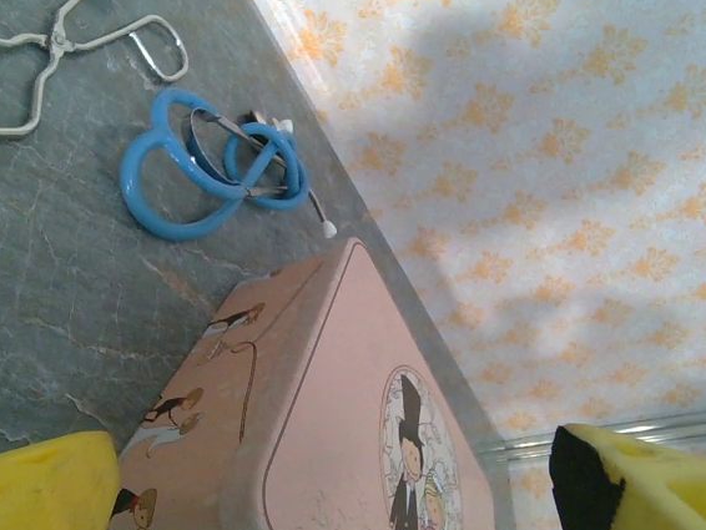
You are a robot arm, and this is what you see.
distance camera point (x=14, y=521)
63 mm or so.
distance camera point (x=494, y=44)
489 mm or so.
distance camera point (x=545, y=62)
497 mm or so.
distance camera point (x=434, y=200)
608 mm or so.
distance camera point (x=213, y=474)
155 mm or so.
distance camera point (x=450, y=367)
709 mm or so.
